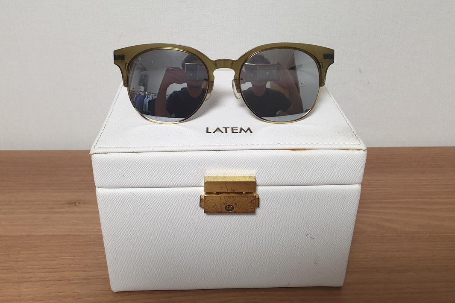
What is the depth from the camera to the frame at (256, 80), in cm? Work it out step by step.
Edge pixels: (113, 62), (333, 62)
Physical size across the view ≈ 18.3 cm
Apparent size = 333 - 113 = 220 px
Focal length ≈ 410 px
Distance from the camera = focal length · physical size / apparent size = 410 · 18.3 / 220 = 34.1 cm
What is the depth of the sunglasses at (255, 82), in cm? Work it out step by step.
Edge pixels: (113, 63), (332, 63)
Physical size across the view ≈ 18.2 cm
Apparent size = 332 - 113 = 219 px
Distance from the camera = focal length · physical size / apparent size = 410 · 18.2 / 219 = 34.1 cm
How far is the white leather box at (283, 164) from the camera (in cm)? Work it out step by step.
Edge pixels: (93, 176), (363, 176)
Physical size across the view ≈ 21.6 cm
Apparent size = 363 - 93 = 270 px
Distance from the camera = focal length · physical size / apparent size = 410 · 21.6 / 270 = 32.8 cm
